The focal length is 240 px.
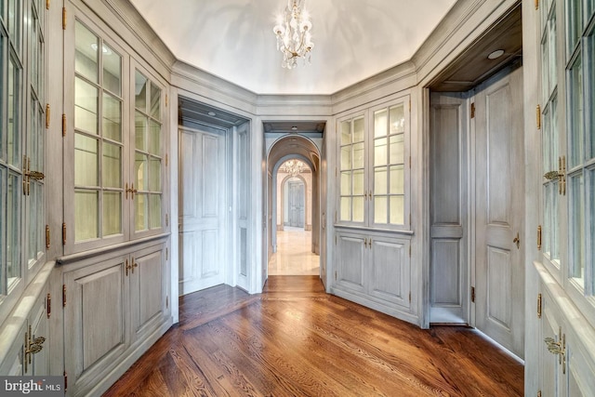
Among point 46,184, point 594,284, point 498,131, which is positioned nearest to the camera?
point 594,284

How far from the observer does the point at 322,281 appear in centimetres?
385

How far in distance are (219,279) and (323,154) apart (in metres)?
2.44

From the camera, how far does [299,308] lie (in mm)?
2904

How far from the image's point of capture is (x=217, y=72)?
2.86m

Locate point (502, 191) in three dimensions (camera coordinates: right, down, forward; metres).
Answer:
(1.81, -0.06, 2.16)

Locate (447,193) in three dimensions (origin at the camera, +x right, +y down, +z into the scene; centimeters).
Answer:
(156, -5, 254)

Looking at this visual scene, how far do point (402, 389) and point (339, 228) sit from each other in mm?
1833

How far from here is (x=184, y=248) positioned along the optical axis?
3281mm

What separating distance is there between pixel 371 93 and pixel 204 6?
76.7 inches

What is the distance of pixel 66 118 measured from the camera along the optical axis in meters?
1.41

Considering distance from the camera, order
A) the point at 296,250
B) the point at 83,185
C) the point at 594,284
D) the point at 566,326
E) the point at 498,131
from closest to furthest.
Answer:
1. the point at 594,284
2. the point at 566,326
3. the point at 83,185
4. the point at 498,131
5. the point at 296,250

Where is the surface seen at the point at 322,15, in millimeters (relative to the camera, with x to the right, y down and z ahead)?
(265, -1967, 2623)

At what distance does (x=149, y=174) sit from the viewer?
2.15 meters

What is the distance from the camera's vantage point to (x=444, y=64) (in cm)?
207

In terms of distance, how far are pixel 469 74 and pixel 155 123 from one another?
9.51 feet

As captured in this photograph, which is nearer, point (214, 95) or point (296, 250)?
point (214, 95)

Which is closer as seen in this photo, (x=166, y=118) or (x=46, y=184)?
(x=46, y=184)

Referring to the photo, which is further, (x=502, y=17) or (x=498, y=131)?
(x=498, y=131)

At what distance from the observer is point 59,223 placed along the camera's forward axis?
1376mm

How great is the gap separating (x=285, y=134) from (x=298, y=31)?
1833mm

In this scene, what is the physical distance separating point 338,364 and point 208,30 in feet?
11.0

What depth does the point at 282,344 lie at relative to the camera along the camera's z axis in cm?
216
